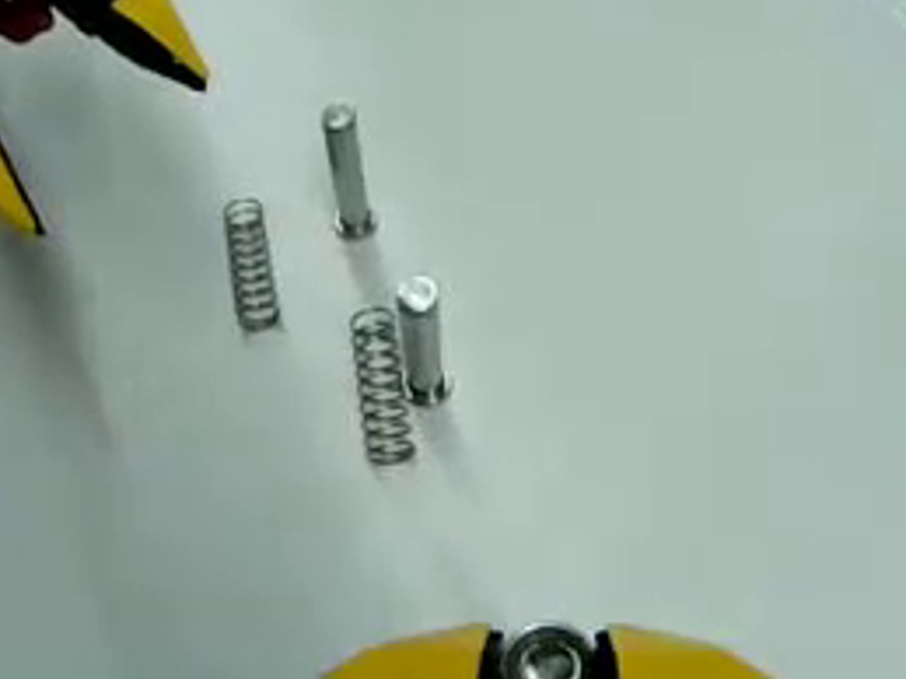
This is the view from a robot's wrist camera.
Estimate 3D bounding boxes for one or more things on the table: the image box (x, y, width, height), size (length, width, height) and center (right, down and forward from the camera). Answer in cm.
silver metal pin: [395, 276, 56, 130], [1.2, 1.1, 5.8], [-0.8, 0.4, 22.0] cm
silver metal pin: [322, 105, 56, 137], [1.4, 1.0, 5.7], [-3.6, -5.6, 25.5] cm

